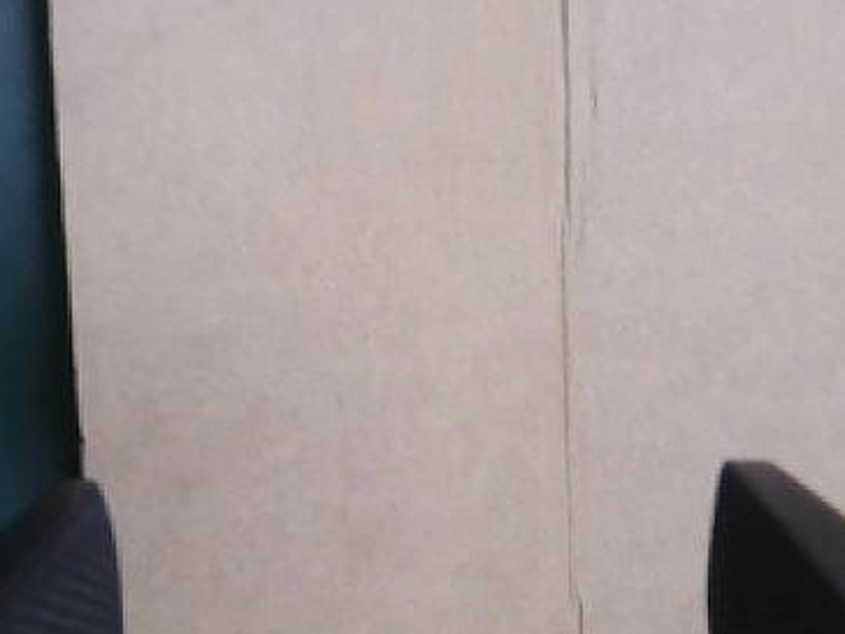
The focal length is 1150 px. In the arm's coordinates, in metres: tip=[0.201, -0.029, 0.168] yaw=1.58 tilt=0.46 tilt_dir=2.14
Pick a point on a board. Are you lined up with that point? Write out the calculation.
Board: pixel (323, 219)
Where the gripper would land: (201, 365)
Error right in the image ≈ 0.025 m
Error up in the image ≈ 0.026 m
Image right, in the arm's axes = (cos(yaw), sin(yaw)) = (cos(1.58), sin(1.58)) = (-0.009, 1.000)
Image up, in the arm's axes = (-sin(yaw), cos(yaw)) = (-1.000, -0.009)
Move = error right × image right + error up × image up = 0.025 × (-0.009, 1.000) + 0.026 × (-1.000, -0.009) = (-0.026, 0.025) m
Target = tip + move = (0.201, -0.029) + (-0.026, 0.025) = (0.175, -0.004) m
Distance to move = √((-0.026)² + 0.025²) = 0.036 m
Lined up (within 0.02 m)? 0.036 ≥ 0.02, so no
